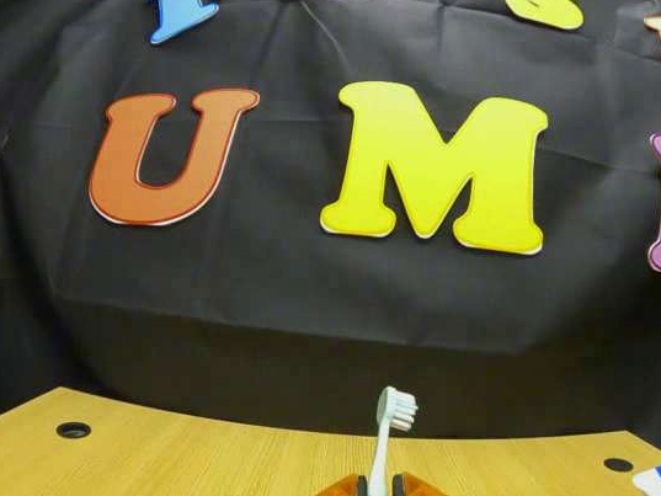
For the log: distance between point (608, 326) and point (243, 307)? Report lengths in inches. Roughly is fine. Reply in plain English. ~23 in
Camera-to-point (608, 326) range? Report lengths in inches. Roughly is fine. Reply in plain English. I'd say 20 in.
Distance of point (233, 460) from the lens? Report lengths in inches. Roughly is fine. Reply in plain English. Maybe 16 in.
